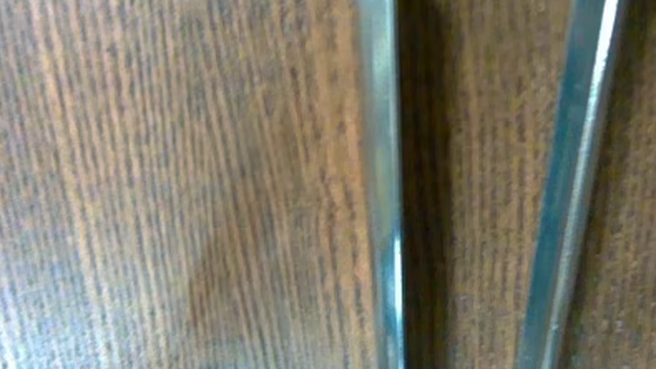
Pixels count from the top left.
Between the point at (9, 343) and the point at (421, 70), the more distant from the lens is the point at (9, 343).
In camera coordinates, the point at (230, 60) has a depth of 3.7 inches.
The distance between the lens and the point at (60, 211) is 4.2 inches.
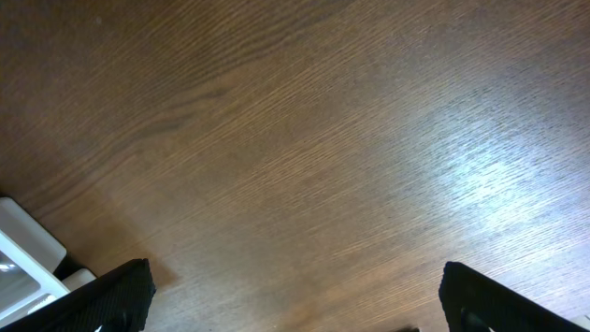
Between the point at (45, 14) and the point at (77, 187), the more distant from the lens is the point at (77, 187).
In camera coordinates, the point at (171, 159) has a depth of 10.6 inches.
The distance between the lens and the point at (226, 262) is 12.4 inches.
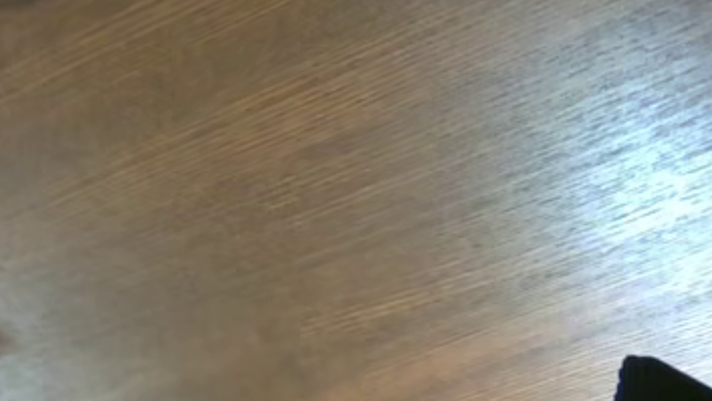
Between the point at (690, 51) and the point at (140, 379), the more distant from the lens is the point at (140, 379).
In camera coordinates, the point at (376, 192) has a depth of 10.8 inches.
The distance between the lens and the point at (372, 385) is 12.8 inches.
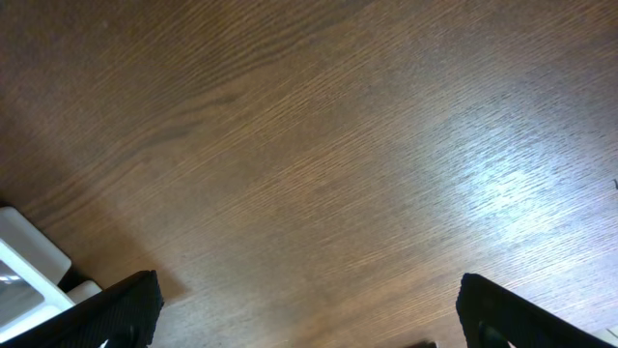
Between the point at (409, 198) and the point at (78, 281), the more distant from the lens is the point at (78, 281).
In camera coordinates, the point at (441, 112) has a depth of 9.3 inches.
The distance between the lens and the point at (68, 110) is 10.1 inches.
